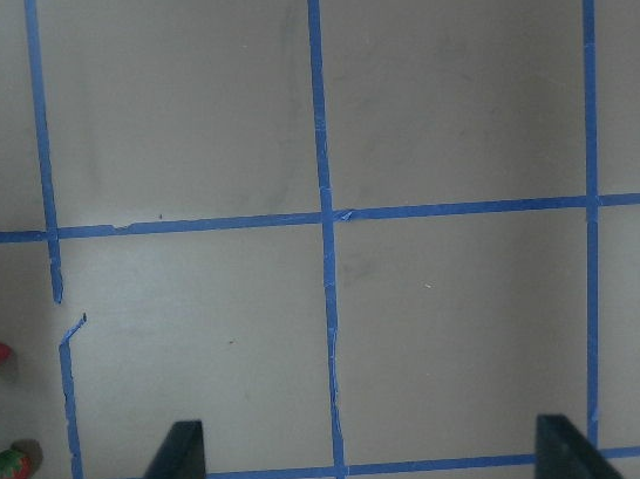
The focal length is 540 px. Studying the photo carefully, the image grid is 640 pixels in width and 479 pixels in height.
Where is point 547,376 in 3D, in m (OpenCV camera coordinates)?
(0.209, 0.126, 0.498)

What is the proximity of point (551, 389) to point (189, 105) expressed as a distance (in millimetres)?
414

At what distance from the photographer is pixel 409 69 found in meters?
0.47

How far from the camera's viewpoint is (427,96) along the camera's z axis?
47.1 centimetres

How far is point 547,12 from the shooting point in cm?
46.3

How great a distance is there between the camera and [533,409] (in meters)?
0.50

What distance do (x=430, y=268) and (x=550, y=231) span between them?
11.1 cm

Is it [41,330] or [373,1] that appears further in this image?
[41,330]

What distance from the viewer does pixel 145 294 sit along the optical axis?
1.607 feet

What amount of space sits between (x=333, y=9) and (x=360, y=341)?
292 mm

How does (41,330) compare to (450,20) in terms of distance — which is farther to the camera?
(41,330)

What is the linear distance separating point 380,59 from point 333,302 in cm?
21.8

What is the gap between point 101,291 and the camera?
0.49 m

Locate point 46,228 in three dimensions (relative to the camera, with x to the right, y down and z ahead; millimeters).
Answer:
(-242, -9, 483)

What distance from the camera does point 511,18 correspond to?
463mm

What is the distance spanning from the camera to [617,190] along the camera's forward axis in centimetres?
47.9

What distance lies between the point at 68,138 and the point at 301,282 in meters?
0.24

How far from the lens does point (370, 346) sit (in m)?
0.49

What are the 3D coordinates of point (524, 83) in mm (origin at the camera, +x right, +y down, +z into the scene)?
(178, -135, 469)

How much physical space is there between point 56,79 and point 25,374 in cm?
26.6
